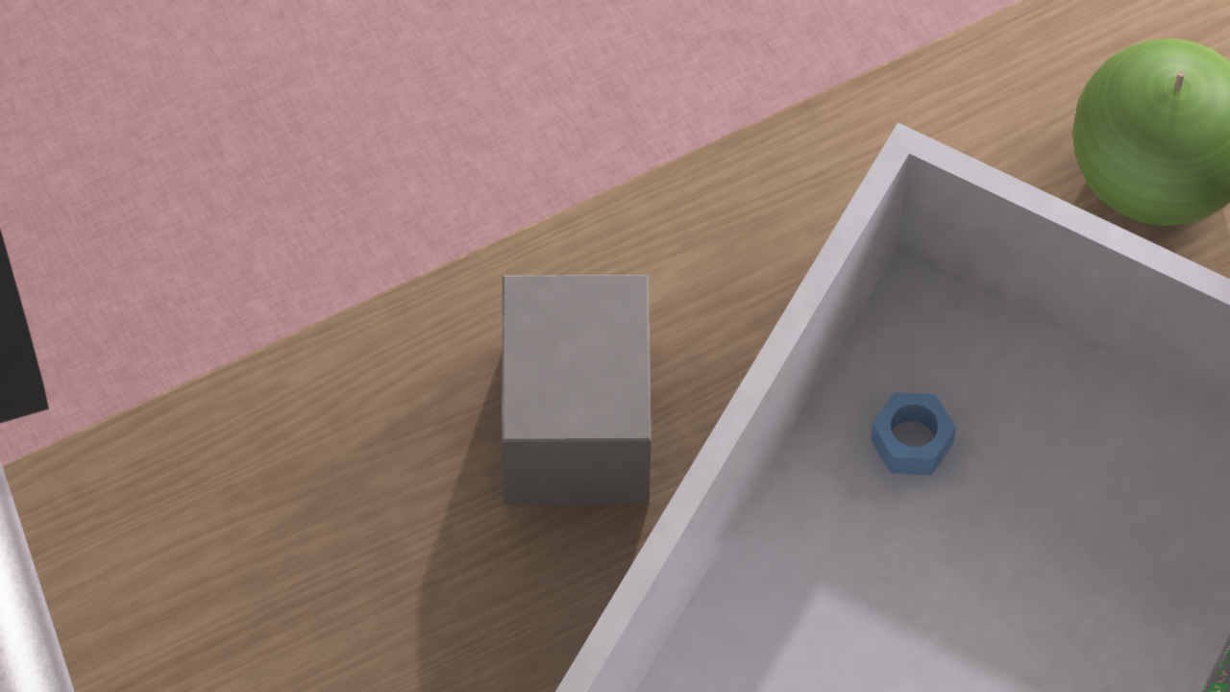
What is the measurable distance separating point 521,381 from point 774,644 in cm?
12.8

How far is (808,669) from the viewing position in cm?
149.9

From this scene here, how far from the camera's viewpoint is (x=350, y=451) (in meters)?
1.540

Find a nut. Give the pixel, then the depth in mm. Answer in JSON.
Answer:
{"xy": [919, 412], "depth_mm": 1536}

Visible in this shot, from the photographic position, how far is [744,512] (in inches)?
60.08

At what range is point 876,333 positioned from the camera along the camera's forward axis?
155.9 centimetres

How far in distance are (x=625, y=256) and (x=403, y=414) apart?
0.103m

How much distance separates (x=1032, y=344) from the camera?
1557 mm

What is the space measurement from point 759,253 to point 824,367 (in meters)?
0.056

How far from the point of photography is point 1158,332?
5.002ft

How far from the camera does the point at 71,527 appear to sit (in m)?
1.525

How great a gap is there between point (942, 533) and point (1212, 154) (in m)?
0.167

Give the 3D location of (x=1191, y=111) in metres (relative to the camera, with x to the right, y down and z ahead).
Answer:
(0.205, -0.083, 1.534)

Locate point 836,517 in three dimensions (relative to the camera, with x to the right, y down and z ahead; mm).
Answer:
(78, 61, 1525)

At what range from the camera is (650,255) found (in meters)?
1.577
